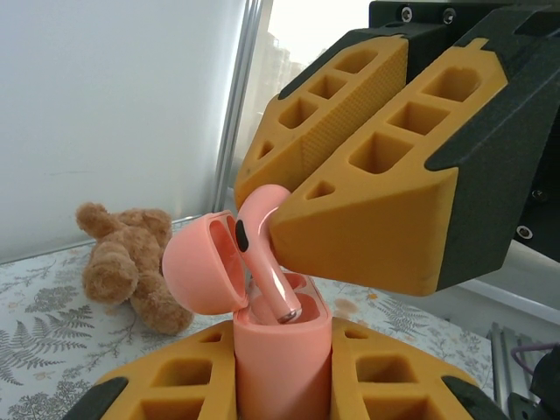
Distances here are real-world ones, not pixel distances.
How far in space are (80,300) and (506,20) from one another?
56.3 centimetres

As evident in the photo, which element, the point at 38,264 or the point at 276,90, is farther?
the point at 276,90

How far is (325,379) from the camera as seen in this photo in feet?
0.226

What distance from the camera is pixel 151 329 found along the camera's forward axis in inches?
18.54

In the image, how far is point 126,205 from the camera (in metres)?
0.777

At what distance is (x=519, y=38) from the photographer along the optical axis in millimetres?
73

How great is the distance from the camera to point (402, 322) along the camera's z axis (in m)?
0.636

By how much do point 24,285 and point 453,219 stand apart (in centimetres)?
60.1

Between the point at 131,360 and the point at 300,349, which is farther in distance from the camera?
the point at 131,360

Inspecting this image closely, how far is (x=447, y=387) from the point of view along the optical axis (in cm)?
6.1

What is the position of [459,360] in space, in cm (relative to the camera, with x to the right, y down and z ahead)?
(30.2, 24.7, 56.2)

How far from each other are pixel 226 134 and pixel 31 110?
0.462 m

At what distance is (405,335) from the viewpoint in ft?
1.952

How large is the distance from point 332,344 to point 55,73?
67.2cm

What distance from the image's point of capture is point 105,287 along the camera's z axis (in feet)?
1.307

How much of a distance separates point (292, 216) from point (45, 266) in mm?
620

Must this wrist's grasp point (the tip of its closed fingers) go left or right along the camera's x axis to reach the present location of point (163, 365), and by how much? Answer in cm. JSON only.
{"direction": "left", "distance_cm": 2.5}

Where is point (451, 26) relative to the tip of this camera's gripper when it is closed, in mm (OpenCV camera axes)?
(51, -90, 10)

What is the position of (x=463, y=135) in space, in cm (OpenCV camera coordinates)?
(3.5, -1.4, 6.4)

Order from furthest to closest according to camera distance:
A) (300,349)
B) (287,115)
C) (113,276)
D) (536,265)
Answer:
(536,265), (113,276), (287,115), (300,349)

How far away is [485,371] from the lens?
0.547 metres

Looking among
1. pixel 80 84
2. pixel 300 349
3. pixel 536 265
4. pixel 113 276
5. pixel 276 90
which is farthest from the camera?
pixel 276 90

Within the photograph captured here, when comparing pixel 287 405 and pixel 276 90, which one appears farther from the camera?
pixel 276 90

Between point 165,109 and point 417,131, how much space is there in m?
0.783

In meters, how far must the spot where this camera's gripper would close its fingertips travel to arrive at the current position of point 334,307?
0.569

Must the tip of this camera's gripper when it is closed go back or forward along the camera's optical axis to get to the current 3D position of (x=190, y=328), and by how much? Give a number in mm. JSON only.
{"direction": "forward", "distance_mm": 397}

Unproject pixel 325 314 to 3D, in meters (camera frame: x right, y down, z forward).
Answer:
(0.010, 0.022, 0.071)
